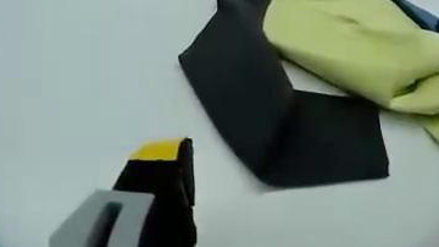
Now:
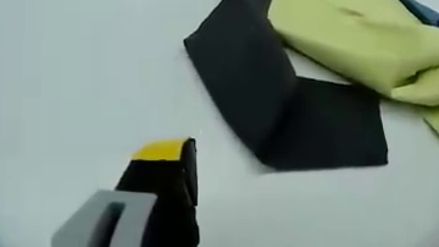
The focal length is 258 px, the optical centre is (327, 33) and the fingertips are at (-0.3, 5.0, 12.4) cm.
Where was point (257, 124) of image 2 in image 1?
[254, 139]
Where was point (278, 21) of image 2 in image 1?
[273, 32]
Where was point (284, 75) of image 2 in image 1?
[280, 88]
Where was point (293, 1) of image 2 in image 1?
[288, 11]
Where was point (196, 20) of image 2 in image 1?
[191, 33]
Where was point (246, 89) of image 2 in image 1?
[243, 105]
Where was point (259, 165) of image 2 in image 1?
[257, 183]
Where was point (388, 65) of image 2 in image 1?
[386, 74]
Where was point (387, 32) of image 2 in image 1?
[384, 39]
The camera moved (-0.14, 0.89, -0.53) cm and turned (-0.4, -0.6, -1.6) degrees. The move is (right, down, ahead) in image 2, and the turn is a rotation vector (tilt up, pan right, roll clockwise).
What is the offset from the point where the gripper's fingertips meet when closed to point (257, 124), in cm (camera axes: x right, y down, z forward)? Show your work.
Match in image 1: (254, 139)
Lens distortion: too large to triangulate
Depth by eye ≈ 17.3 cm
Right of the camera ≈ -5.0 cm
Down from the camera ≈ 6.6 cm
From the fingertips = (right, down, depth) − fingertips = (-5.0, 6.6, 17.3) − (-0.3, 5.0, 12.4) = (-4.7, 1.6, 4.9) cm
Between the fingers? no
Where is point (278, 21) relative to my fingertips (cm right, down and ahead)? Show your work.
Match in image 1: (273, 32)
Lens distortion: small
Corrected for the turn = (273, 32) rotated by (0.4, 0.6, 1.6) degrees = (276, 29)
Shift in y = 29 − 21 = 8 px, too small to triangulate
Depth by eye ≈ 28.9 cm
Right of the camera = (x − centre x) × depth ÷ focal length = (278 − 327) × 28.9 ÷ 258 = -5.5 cm
Down from the camera = (y − centre y) × depth ÷ focal length = (21 − 33) × 28.9 ÷ 258 = -1.3 cm
From the fingertips = (right, down, depth) − fingertips = (-5.5, -1.3, 28.9) − (-0.3, 5.0, 12.4) = (-5.2, -6.3, 16.5) cm
Between the fingers? no
